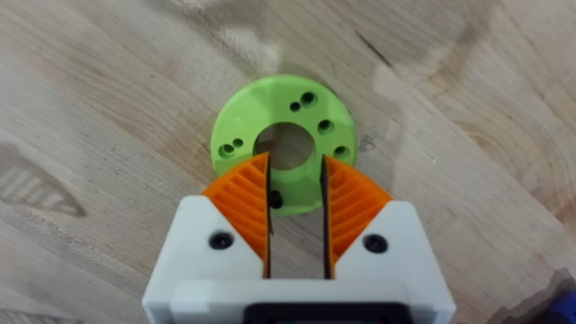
Prompt: Depth of the flat disc at pixel (244, 122) from the viewer? I need it in inches. Number only.
Response: 8.0

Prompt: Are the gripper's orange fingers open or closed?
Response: Open

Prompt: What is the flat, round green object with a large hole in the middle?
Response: A ring-shaped disc with small holes

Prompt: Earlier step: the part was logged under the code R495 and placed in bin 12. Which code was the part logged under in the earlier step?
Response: The part was logged under the code R495.

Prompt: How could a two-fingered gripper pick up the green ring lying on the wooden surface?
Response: Grip it by its rim

Prompt: For this image, determine the depth of the spot at pixel (156, 133). I need it in inches. Number only.
Response: 8.3

